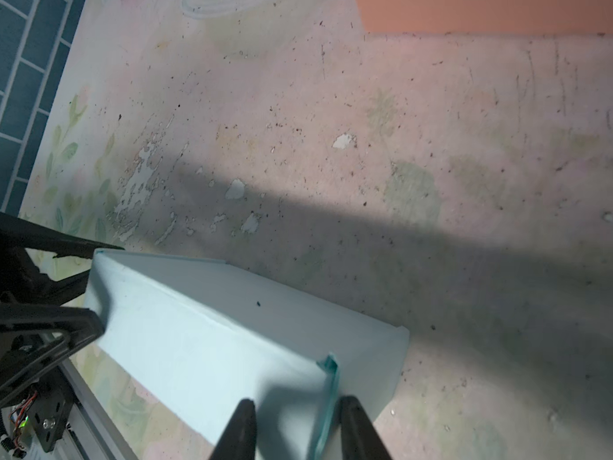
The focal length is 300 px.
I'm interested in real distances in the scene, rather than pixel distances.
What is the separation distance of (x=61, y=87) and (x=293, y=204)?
543 mm

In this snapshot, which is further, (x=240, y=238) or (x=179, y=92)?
(x=179, y=92)

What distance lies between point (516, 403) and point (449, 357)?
0.033 m

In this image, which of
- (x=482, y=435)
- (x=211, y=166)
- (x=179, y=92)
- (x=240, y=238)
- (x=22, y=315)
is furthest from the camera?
(x=179, y=92)

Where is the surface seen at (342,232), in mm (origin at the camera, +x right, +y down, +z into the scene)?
(25, 2, 207)

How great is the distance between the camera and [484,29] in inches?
7.18

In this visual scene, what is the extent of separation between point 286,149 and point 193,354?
0.170m

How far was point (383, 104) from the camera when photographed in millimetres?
210

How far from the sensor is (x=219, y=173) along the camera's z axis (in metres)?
0.277

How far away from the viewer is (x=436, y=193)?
0.183m

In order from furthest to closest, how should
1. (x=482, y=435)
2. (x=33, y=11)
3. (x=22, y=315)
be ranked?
(x=33, y=11) → (x=482, y=435) → (x=22, y=315)

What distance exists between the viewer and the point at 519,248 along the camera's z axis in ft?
0.521

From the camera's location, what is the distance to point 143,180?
1.102 ft

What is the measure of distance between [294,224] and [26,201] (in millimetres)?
556

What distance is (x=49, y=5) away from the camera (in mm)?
524

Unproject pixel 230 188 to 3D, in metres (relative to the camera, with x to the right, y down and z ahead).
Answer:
(-0.068, -0.034, 0.267)

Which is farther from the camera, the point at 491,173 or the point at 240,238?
the point at 240,238

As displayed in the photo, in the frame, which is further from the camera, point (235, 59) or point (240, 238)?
point (235, 59)

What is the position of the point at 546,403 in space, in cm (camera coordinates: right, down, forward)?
(11.2, 7.6, 14.2)

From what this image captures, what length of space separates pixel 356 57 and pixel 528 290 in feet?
0.590

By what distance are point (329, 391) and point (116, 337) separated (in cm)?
11.6

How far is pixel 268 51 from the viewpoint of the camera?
27.3cm

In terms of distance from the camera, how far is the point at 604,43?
0.521 feet
